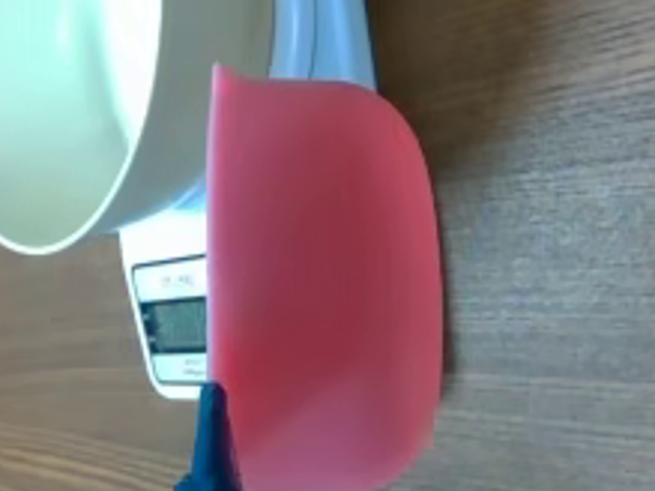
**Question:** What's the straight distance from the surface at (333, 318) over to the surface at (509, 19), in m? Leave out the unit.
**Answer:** 0.199

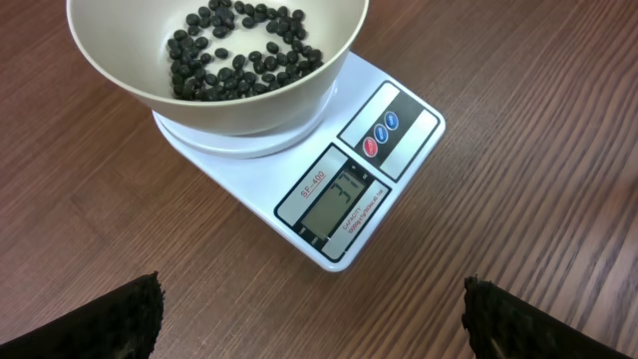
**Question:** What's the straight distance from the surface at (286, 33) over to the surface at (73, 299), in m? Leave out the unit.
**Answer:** 0.241

